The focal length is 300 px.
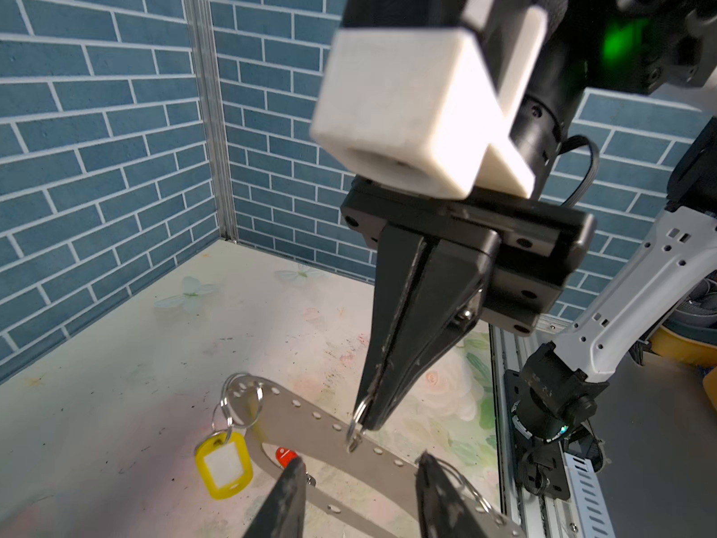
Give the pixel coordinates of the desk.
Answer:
[127, 372]

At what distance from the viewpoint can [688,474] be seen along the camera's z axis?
0.438 m

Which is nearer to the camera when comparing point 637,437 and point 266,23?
point 637,437

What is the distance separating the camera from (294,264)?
2.525ft

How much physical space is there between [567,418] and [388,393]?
1.320 ft

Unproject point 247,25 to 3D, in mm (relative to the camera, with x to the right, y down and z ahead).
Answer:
(-218, -445, 635)

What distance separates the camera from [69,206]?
49.5 cm

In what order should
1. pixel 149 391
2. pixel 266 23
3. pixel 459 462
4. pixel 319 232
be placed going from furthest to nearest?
pixel 319 232
pixel 266 23
pixel 149 391
pixel 459 462

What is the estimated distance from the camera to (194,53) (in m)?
0.663

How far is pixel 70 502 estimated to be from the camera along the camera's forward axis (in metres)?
0.326

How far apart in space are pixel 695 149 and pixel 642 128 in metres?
0.263

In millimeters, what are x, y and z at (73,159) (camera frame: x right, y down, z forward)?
(-446, -159, 489)

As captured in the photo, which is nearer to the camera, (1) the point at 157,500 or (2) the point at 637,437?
(1) the point at 157,500

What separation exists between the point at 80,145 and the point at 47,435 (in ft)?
1.321

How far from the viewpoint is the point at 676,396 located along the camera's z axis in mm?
561

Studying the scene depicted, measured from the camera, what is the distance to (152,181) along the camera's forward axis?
0.628 m

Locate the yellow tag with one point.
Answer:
(223, 465)

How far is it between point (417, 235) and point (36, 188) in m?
0.600

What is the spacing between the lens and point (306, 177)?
74.5 centimetres
